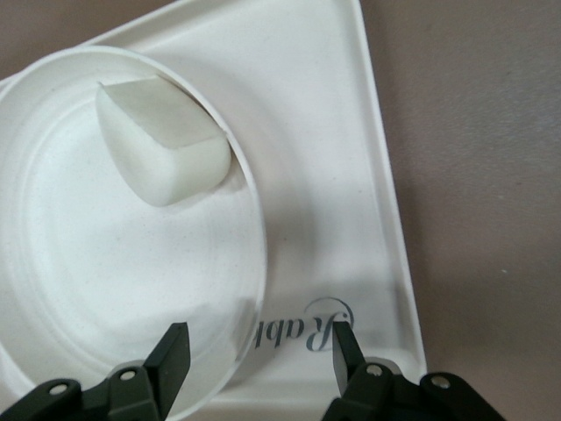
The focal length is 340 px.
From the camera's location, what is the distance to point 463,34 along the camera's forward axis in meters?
0.14

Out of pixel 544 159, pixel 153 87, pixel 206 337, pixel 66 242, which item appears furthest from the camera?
pixel 66 242

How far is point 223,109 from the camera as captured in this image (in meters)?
0.17

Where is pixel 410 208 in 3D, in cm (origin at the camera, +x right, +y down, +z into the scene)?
(5.8, -0.2, 15.5)

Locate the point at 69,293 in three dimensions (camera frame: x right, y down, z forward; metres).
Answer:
(-0.141, 0.054, 0.222)

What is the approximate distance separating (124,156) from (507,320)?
0.18 m

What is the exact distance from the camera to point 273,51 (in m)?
0.16

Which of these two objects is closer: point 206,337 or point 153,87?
point 153,87

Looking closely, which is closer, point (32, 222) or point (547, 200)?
point (547, 200)

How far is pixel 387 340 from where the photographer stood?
160 millimetres

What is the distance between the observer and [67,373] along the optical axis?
21.9cm

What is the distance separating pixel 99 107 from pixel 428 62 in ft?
0.48

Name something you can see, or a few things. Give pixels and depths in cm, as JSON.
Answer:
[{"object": "bun", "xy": [162, 145], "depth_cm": 14.1}, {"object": "plate", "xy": [88, 290], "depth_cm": 21.7}, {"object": "tray", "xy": [333, 132], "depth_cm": 15.9}]

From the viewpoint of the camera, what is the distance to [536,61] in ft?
0.44

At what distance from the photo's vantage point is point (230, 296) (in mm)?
184

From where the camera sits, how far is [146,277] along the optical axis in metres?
0.20

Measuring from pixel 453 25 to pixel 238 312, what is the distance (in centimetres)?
17.0

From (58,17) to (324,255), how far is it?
218mm
